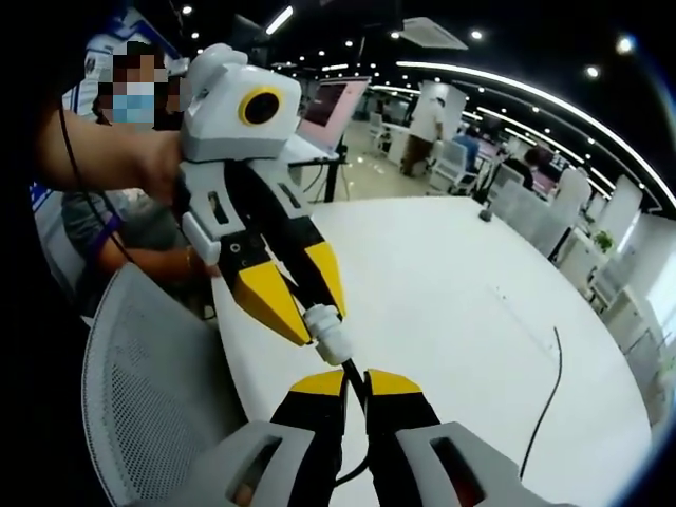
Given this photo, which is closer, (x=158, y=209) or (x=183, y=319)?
(x=183, y=319)

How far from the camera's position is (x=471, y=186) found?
100.00 inches

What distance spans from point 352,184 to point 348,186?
0.125 m

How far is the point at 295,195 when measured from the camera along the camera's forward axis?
14.4 centimetres

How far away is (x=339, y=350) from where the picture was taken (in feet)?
0.346

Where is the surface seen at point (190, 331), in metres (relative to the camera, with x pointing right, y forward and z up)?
(-0.227, 0.253, -0.099)

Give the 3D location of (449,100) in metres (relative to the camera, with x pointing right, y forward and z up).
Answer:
(2.390, 3.843, 3.821)

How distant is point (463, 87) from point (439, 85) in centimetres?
61.7

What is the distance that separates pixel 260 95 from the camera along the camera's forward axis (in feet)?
0.294

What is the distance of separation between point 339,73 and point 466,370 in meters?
6.435

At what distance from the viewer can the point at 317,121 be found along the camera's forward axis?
0.594m

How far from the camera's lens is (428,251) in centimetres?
55.4

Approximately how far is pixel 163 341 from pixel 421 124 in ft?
12.072

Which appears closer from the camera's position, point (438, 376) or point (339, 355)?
point (339, 355)

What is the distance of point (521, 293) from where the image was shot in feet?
1.640

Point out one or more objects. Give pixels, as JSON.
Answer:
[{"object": "black cable", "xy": [357, 382]}]

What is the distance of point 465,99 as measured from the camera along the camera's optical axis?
3.883 m

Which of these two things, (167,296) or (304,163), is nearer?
(167,296)
